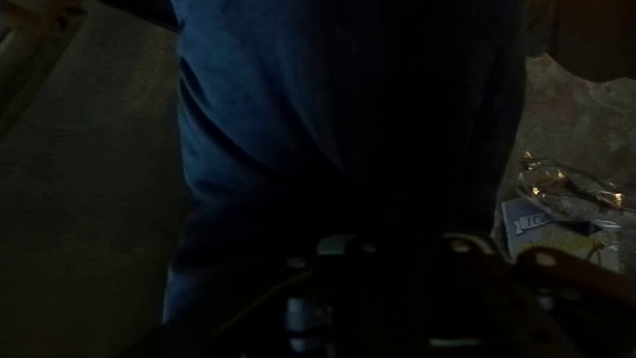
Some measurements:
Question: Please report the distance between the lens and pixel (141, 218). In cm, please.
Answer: around 99.7 cm

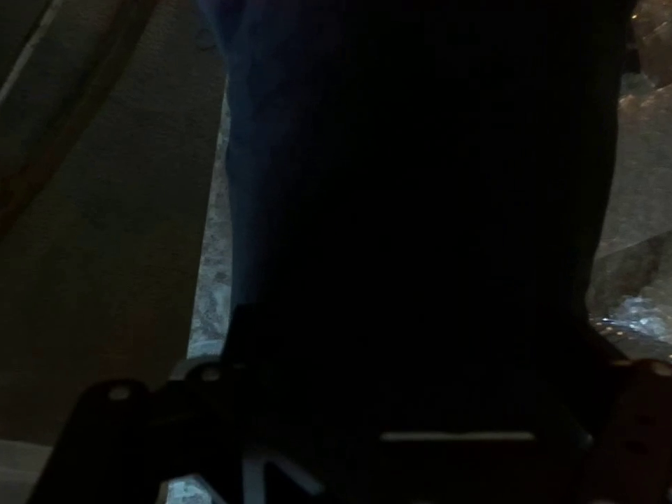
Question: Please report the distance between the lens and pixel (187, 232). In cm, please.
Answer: around 86.9 cm

